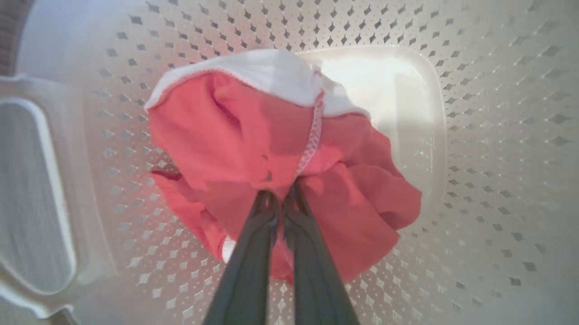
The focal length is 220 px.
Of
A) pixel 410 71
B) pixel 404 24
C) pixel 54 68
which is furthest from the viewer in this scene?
pixel 410 71

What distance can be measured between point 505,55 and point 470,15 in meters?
0.031

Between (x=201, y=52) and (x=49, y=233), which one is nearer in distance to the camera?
(x=49, y=233)

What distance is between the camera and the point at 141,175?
7.13 inches

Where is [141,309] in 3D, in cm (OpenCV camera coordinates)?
(-10.2, 10.7, 14.9)

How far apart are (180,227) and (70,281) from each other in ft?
0.294

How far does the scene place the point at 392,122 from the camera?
0.758 feet

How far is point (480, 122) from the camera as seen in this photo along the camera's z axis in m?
0.152

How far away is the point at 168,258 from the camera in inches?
7.31

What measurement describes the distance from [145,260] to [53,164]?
9.2 cm

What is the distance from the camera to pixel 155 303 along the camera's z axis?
15.8 centimetres

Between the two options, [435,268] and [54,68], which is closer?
[54,68]

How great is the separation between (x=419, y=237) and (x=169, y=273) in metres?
0.222

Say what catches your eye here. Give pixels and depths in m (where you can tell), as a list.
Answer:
- basket [497,113]: 0.138 m
- red clothes [253,136]

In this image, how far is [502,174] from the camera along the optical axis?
0.461 feet

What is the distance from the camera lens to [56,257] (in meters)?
0.121

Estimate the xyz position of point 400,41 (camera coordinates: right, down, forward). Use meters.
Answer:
(0.083, -0.086, 0.165)

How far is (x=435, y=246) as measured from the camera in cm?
18.8
